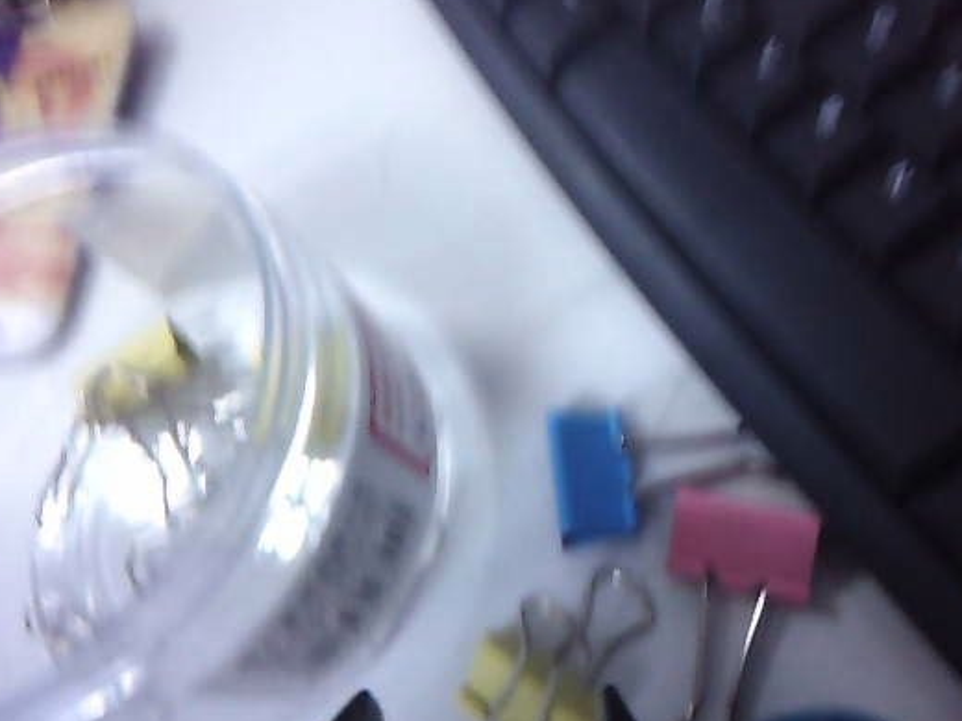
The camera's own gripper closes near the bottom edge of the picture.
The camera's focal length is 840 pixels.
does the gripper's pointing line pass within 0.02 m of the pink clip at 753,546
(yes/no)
No
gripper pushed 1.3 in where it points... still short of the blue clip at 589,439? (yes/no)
Yes
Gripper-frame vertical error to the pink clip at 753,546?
Down: 0.022 m
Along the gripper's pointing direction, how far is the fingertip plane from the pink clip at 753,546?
0.049 m
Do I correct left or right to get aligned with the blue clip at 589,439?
Right
